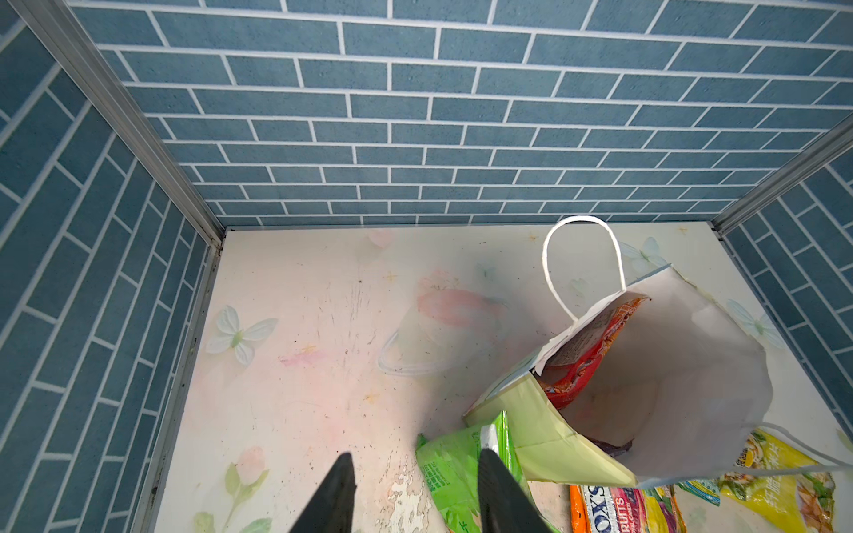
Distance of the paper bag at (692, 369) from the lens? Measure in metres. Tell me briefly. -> Roughly 0.342 m from the viewpoint.
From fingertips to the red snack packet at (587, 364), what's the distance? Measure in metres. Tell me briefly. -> About 0.303 m.
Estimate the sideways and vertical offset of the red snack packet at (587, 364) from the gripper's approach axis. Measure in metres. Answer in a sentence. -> The gripper should go 0.189 m to the right and 0.134 m down.
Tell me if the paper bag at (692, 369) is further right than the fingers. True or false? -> True.
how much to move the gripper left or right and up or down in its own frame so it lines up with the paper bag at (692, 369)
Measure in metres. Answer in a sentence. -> The in-plane displacement from the gripper axis to the paper bag at (692, 369) amounts to 0.316 m to the right and 0.146 m down.
